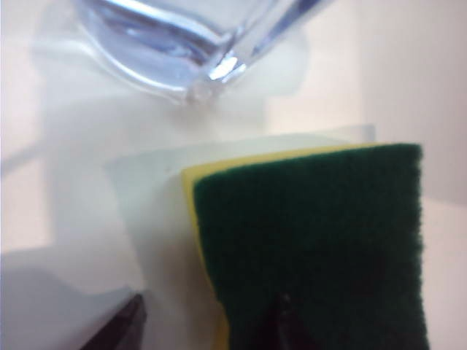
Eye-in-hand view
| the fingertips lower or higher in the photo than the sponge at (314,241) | Lower. |
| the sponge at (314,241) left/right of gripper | Right. |
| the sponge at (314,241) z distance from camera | 96 mm. |
